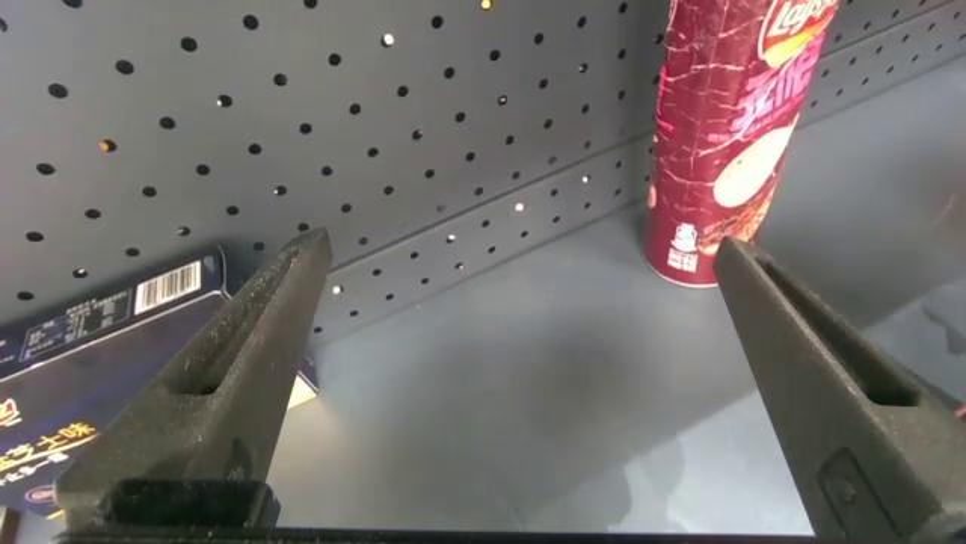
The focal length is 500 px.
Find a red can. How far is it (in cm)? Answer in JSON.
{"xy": [743, 46], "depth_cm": 19.4}
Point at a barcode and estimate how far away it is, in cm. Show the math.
Location: (162, 289)
Edge pixels: (136, 300), (200, 274)
Span in the image = √((200 - 136)² + (300 - 274)²) = 69 px
Physical span ≈ 3.0 cm
Distance = focal length · physical span / span in the image = 500 · 3.0 / 69 = 21.7 cm
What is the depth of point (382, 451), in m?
0.270
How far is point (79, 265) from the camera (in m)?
0.227
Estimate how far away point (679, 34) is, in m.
0.207
